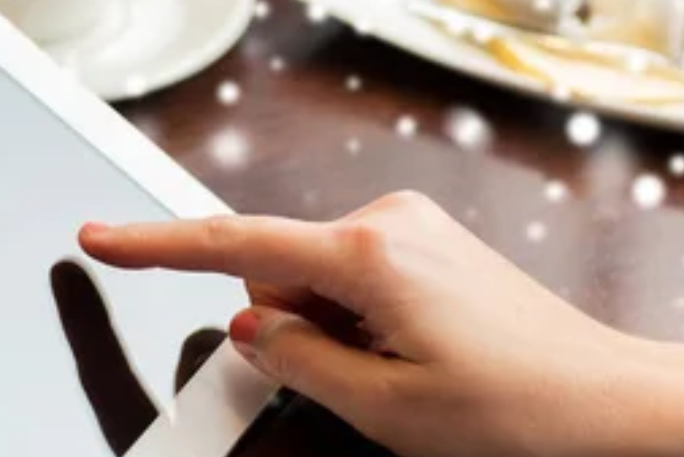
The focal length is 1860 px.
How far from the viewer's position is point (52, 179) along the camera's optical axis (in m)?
0.81

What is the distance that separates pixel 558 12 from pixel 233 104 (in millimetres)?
183

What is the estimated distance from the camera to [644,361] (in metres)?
0.79

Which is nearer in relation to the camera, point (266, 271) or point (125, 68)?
point (266, 271)

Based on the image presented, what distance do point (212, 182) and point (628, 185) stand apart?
20 centimetres

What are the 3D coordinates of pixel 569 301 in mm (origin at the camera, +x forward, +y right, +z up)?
(835, 100, -32)

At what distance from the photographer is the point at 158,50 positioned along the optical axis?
94 centimetres

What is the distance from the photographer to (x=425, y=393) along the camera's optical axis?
755 millimetres

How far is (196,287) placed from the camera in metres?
0.80

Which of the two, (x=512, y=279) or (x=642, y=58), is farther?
(x=642, y=58)

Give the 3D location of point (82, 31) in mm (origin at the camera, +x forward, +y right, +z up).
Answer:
(952, -133, 102)

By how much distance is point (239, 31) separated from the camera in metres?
0.95

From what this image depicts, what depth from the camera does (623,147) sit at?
93 cm

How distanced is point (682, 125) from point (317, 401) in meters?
0.26

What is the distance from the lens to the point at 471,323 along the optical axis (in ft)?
2.53

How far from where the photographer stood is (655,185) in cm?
91

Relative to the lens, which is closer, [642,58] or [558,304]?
[558,304]

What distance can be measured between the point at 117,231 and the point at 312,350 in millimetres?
95

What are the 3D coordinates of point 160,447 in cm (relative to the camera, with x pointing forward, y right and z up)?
(74, -7, -9)

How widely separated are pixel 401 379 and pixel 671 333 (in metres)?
0.14

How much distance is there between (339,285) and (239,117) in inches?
6.7
